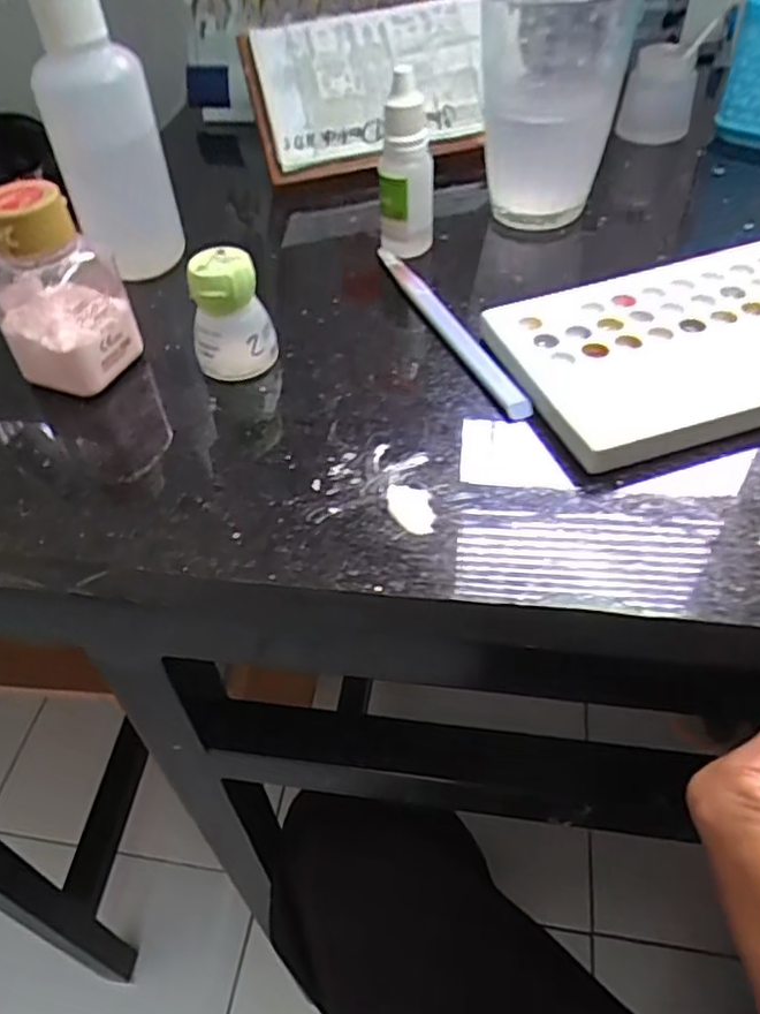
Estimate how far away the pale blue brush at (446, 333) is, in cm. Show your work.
Edge pixels: (378, 248), (527, 419)
Real size parallel to the image plane ≈ 9.8 cm
Size in the image = √((527 − 378)² + (419 − 248)²) = 227 px
Focal length ≈ 720 px
Distance = focal length × real size / size in the image = 720 × 9.8 / 227 = 31.1 cm
